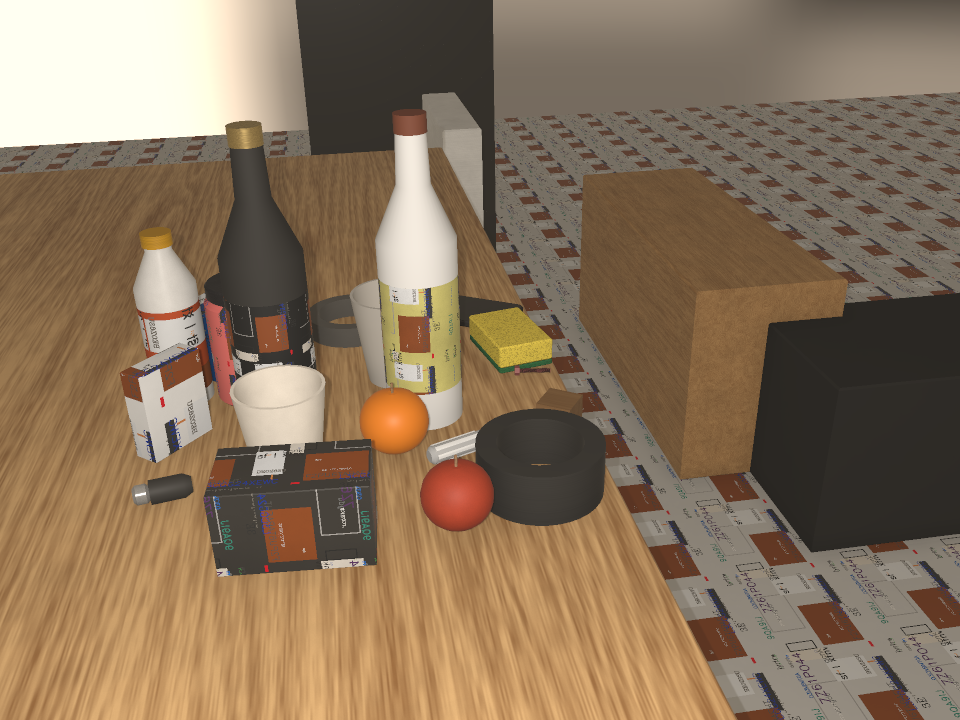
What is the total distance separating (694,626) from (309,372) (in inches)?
43.57

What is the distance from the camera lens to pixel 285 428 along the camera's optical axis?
793 mm

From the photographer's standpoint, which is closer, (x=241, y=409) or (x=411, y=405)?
(x=241, y=409)

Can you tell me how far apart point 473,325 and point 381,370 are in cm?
14.3

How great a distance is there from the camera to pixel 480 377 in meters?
1.021

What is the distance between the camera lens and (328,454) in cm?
74.8

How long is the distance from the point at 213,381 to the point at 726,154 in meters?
3.992

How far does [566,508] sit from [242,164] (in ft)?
1.300

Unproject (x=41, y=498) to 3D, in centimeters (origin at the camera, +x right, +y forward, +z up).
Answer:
(-38.9, 83.3, -12.3)

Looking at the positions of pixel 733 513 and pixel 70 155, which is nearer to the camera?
pixel 733 513

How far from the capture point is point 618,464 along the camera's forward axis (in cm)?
216.5

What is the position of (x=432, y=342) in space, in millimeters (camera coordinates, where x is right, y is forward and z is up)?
(-45, 883, 16)

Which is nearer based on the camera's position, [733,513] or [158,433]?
[158,433]

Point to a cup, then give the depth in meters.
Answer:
(280,393), 0.857 meters

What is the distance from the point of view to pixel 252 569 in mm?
732

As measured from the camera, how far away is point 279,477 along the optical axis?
72.0 centimetres

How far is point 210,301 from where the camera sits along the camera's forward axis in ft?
3.031

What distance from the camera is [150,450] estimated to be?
34.49 inches
